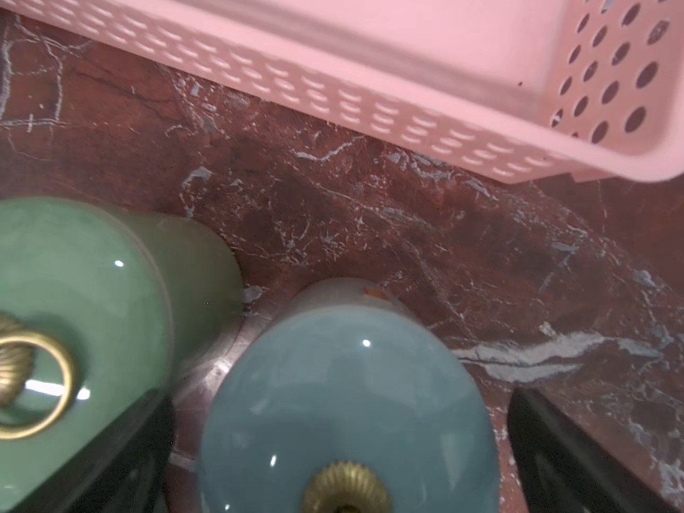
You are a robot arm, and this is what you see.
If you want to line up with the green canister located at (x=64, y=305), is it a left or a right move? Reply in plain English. Left!
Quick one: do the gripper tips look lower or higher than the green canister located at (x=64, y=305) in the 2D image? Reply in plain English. In the 2D image, the gripper tips appear lower than the green canister located at (x=64, y=305).
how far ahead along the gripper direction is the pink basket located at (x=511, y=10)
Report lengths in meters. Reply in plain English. That'd be 0.151 meters.
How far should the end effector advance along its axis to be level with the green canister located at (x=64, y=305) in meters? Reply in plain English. Still 0.008 meters.
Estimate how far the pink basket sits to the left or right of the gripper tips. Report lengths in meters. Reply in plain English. Approximately 0.090 meters to the right.
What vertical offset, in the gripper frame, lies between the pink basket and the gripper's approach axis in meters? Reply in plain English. 0.090 meters up.
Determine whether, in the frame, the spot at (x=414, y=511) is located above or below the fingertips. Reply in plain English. The spot at (x=414, y=511) appears below the fingertips in the frame.
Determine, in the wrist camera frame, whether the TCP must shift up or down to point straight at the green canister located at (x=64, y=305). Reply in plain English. Shift up.
